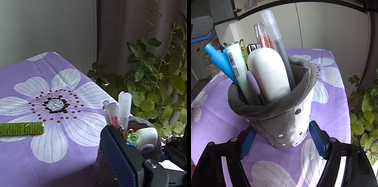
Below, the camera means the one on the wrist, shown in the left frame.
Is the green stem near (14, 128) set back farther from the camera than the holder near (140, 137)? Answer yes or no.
yes
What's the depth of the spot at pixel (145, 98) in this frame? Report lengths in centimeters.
60.0 cm
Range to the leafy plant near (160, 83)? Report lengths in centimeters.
60.4 cm
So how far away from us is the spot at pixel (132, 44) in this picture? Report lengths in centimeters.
52.1 cm
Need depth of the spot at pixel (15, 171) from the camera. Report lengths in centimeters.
23.7 cm
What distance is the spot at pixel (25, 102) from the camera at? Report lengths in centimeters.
35.3 cm
